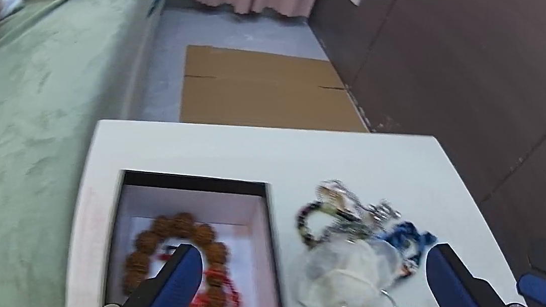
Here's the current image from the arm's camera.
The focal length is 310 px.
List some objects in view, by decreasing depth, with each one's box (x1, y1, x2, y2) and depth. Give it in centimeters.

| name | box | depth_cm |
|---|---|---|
| brown cardboard sheet | [180, 46, 367, 132] | 105.2 |
| dark beaded bracelet | [297, 201, 373, 249] | 27.6 |
| blue fabric scrunchie | [376, 222, 438, 278] | 27.3 |

